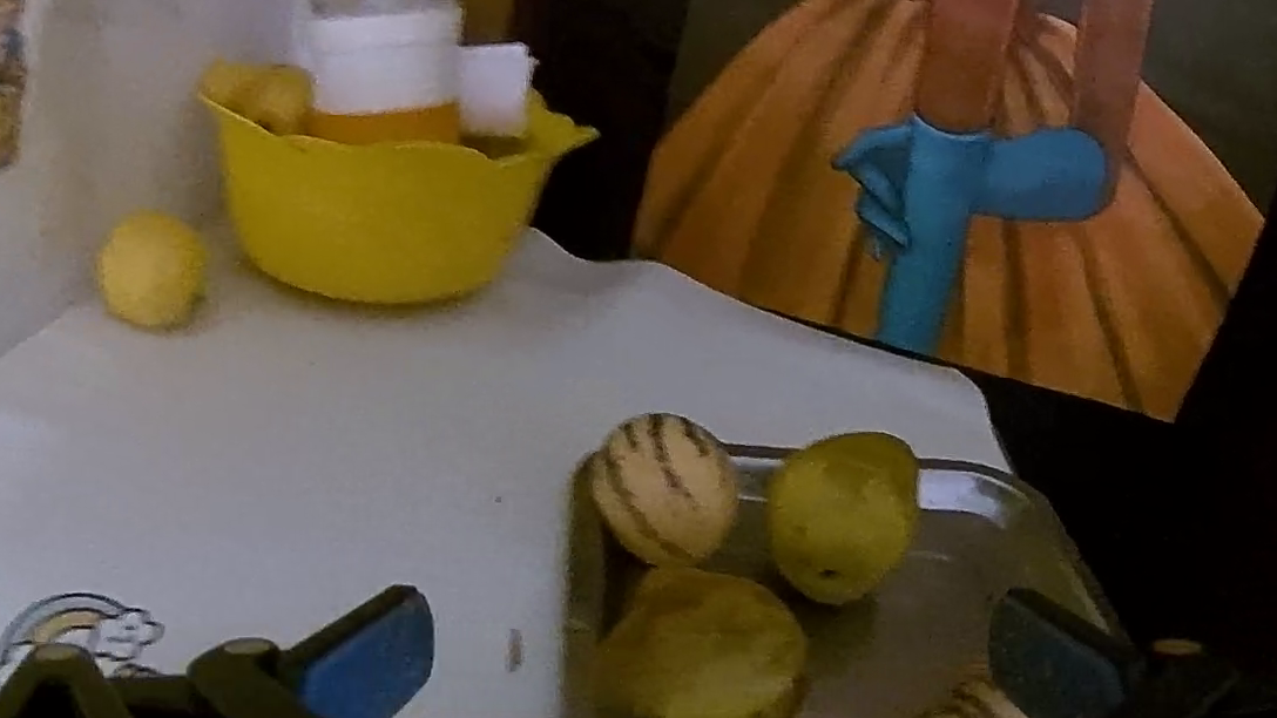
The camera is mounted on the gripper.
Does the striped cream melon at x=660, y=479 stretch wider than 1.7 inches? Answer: yes
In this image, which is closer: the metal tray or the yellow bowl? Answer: That would be the metal tray.
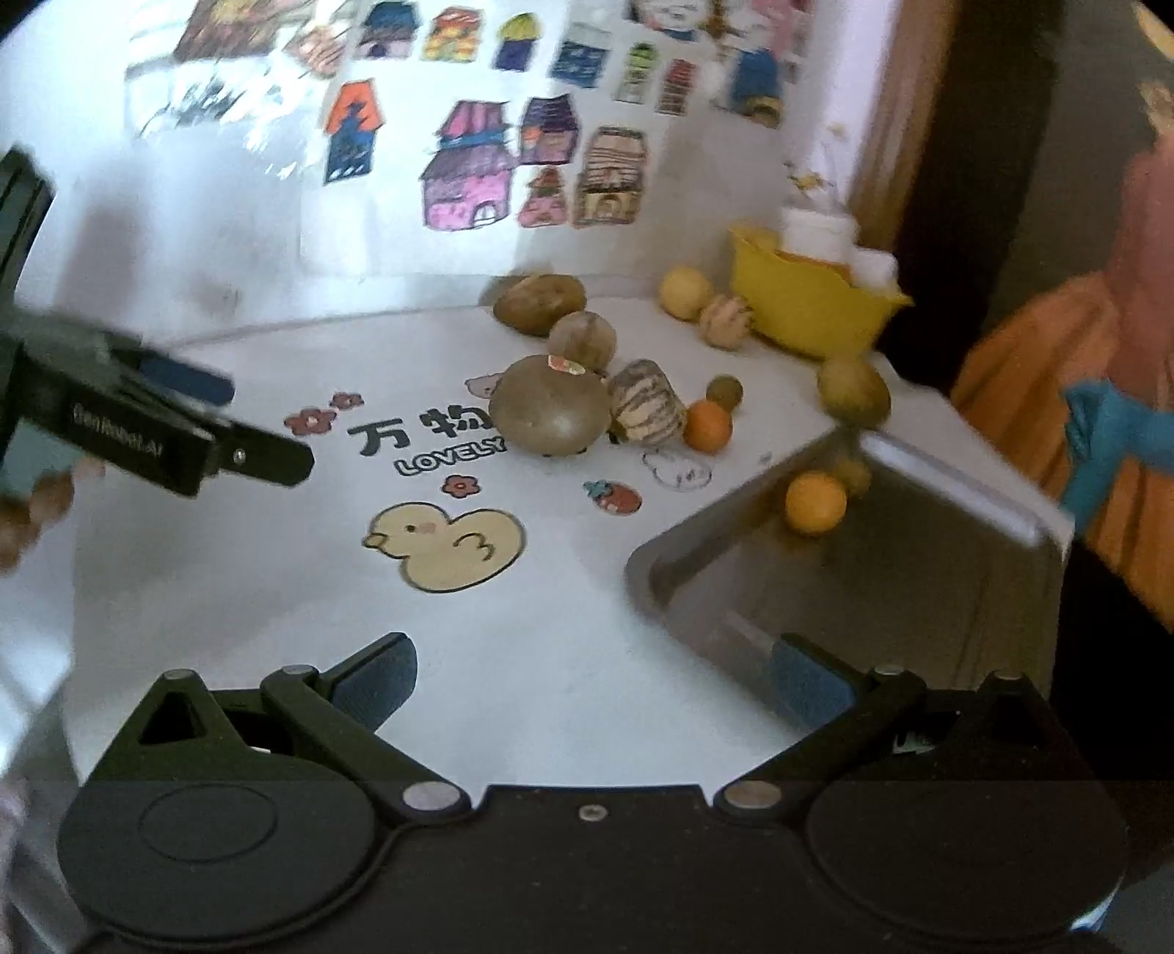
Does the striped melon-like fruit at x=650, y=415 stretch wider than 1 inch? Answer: yes
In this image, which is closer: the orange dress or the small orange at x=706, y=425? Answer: That would be the small orange.
